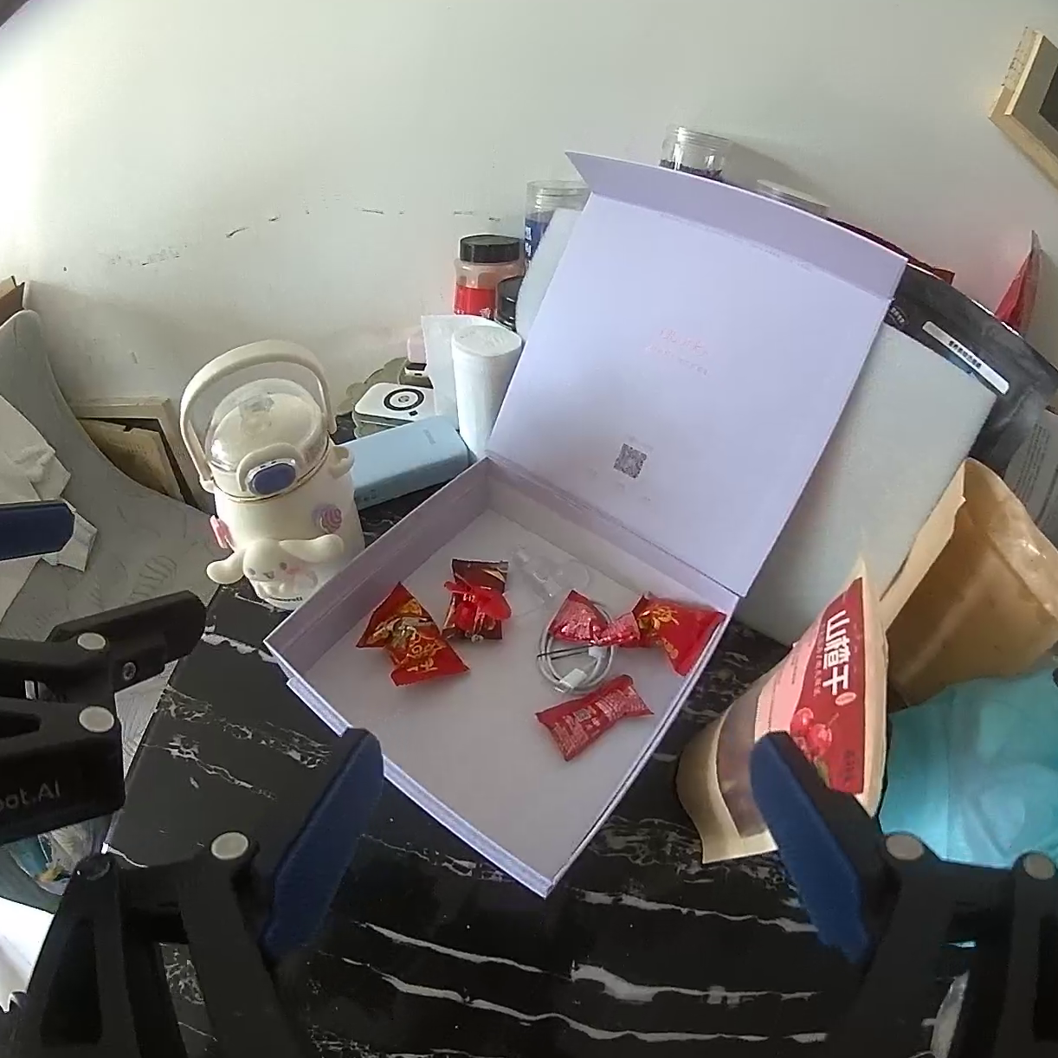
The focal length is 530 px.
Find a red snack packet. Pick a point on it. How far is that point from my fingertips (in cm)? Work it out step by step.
Where the fingertips would meet: pixel (568, 733), depth ≈ 12.9 cm
Red snack packet: pixel (575, 721), depth ≈ 32.5 cm
Forward = object depth - fingertip depth = 32.5 - 12.9 = 19.6 cm
Right of the fingertips ≈ 0.6 cm
Down from the fingertips ≈ 4.7 cm
Total distance = √(forward² + right² + down²) = √(19.6² + 0.6² + 4.7²) = 20.2 cm
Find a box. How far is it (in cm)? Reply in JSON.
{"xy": [705, 330], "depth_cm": 30.0}
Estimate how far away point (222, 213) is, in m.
0.424
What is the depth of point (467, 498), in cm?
40.1
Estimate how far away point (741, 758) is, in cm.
25.2
